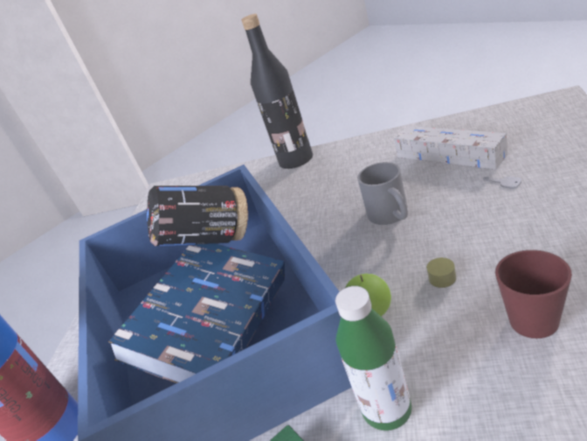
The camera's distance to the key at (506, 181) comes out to 79.8 cm.
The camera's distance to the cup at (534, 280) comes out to 58.6 cm.
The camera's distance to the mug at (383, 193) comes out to 76.8 cm.
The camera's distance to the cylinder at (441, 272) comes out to 65.8 cm.
